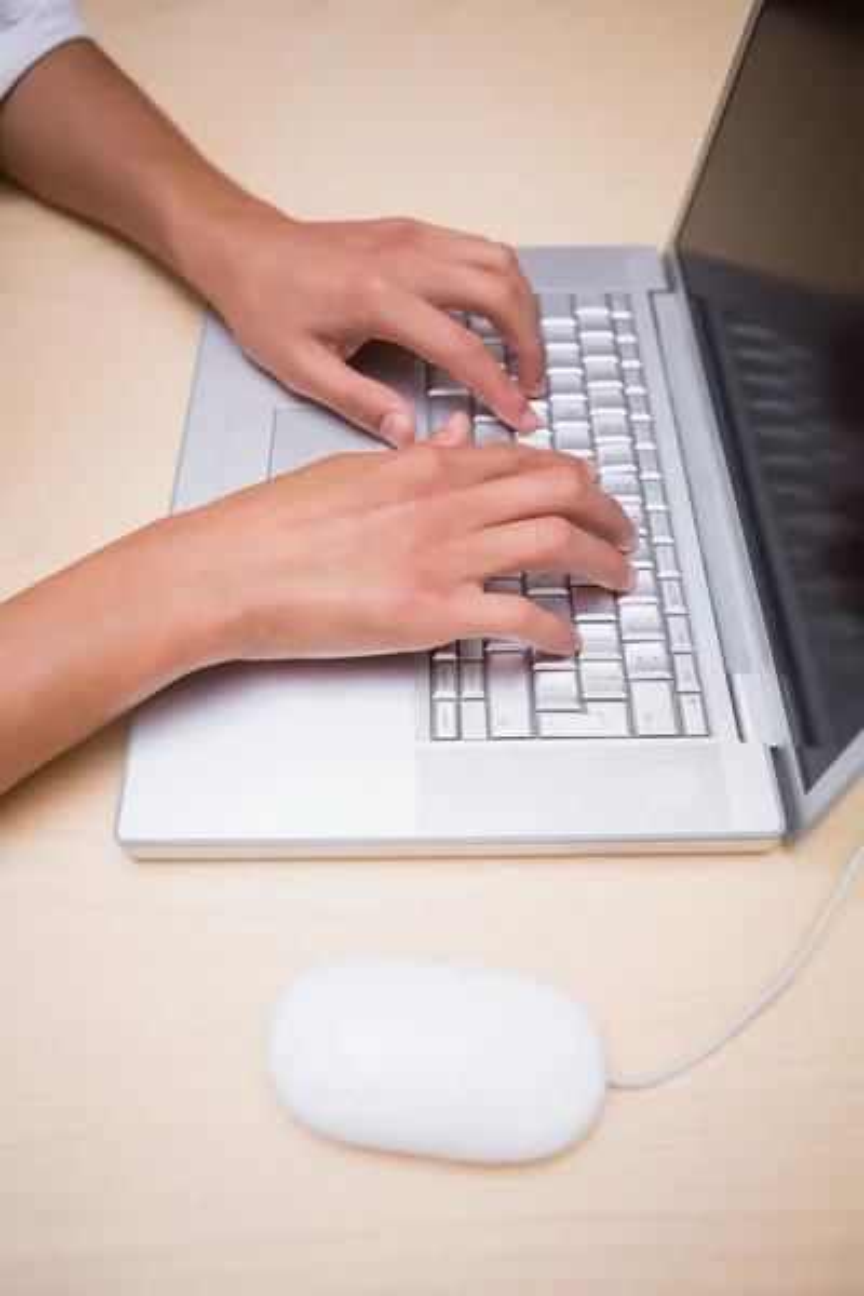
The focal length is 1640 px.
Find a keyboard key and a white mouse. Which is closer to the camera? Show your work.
Keyboard key: pixel (584, 722), depth ≈ 61.6 cm
White mouse: pixel (437, 1059), depth ≈ 53.4 cm
Compare the depths: 53.4 < 61.6
Closer: white mouse
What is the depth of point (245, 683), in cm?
63.3
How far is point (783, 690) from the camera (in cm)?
62.2
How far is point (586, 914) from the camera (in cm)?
59.5
